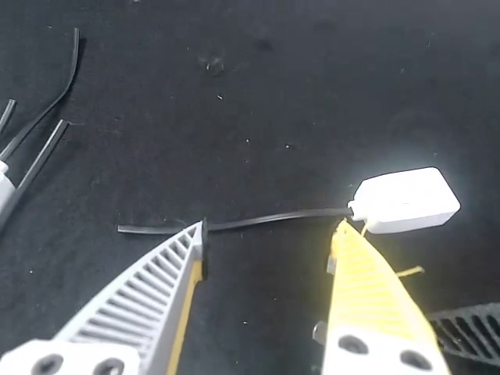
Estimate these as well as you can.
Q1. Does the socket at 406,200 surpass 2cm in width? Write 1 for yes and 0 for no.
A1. 1

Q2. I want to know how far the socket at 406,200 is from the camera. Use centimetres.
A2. Around 19.6cm

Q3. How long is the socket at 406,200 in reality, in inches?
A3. Around 2.2in

